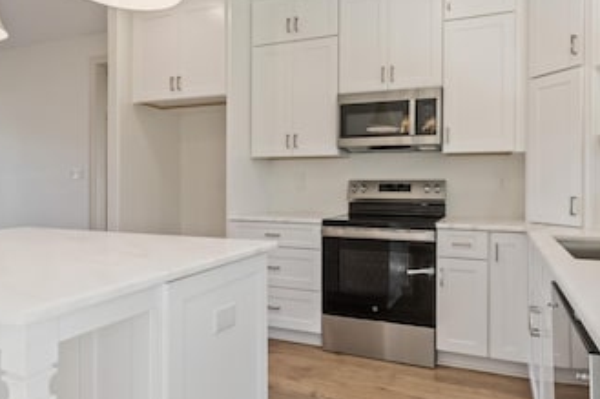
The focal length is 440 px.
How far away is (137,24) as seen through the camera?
3763 mm

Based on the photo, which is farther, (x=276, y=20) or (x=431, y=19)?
(x=276, y=20)

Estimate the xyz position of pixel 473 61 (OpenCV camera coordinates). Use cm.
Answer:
(118, -95, 290)

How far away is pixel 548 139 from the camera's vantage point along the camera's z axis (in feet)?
8.47

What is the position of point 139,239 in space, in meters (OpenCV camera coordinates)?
(-0.69, 0.17, 2.00)

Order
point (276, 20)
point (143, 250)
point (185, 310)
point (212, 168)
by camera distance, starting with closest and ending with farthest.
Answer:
point (185, 310) < point (143, 250) < point (276, 20) < point (212, 168)

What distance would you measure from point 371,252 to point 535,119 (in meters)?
1.34

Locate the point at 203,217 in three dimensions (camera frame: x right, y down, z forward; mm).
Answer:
(-929, 158, 4431)

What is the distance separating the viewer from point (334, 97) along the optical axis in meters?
3.36

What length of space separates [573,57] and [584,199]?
80 cm

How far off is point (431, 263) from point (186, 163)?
105 inches

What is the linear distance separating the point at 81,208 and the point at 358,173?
10.4ft

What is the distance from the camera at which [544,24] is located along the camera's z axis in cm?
256

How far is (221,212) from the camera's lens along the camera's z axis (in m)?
4.34

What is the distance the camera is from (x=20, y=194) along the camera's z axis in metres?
5.39

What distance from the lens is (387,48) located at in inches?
125

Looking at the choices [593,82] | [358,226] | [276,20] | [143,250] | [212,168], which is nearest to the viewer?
[143,250]

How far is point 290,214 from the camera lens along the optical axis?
3657 mm

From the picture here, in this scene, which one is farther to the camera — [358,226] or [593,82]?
[358,226]

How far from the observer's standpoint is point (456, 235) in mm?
2736

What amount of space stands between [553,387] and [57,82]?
5.42 meters

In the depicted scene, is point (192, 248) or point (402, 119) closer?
point (192, 248)

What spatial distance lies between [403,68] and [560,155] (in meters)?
1.21
